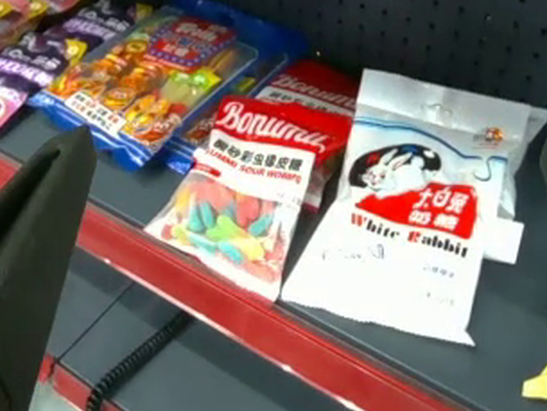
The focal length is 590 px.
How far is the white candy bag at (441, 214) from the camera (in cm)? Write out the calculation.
True size ≈ 12.4 cm
Endpoints: (341, 181), (497, 233)
Size in the image = √((497 − 341)² + (233 − 181)²) = 164 px
Distance from the camera = focal length × true size / size in the image = 590 × 12.4 / 164 = 44.6 cm
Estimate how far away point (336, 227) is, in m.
0.455
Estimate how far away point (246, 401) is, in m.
0.809
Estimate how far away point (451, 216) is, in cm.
44.0
